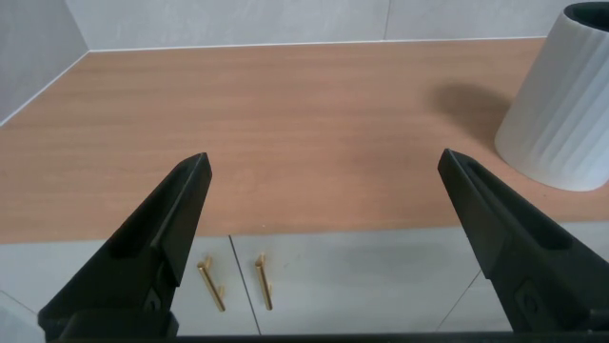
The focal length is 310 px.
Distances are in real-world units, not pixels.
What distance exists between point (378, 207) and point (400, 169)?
8.3 centimetres

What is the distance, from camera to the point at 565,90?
1.141ft

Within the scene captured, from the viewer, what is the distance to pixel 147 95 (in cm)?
59.9

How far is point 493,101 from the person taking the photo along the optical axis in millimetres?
576

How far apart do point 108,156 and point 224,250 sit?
0.239 m

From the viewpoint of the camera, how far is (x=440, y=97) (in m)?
0.587

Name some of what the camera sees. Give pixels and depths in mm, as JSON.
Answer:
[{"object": "holder", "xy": [561, 105], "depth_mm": 355}]

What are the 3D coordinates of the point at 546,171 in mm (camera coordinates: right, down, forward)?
(317, -4, 399)

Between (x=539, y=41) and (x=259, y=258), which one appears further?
(x=539, y=41)

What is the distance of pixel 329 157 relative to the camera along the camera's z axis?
1.494 feet

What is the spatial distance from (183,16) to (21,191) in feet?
1.721

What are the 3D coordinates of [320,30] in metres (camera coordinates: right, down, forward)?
(0.040, -0.362, 0.777)

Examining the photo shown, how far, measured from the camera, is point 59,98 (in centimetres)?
59.7

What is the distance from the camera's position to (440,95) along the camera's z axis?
0.593 m

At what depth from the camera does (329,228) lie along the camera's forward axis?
0.361 metres

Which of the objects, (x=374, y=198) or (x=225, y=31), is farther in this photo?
(x=225, y=31)

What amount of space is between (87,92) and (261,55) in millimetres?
377

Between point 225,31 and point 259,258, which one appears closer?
point 259,258
